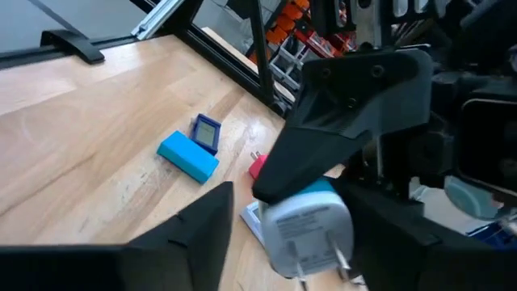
(1) Estimate the blue-and-white plug adapter seen at column 308, row 227's real width, not how big it looks in the image.
a: 30mm b: 15mm c: 60mm
Solution: a
(2) Can you tell how far the blue-and-white plug adapter seen at column 308, row 227 is from the camera?
a: 85mm b: 42mm
Solution: a
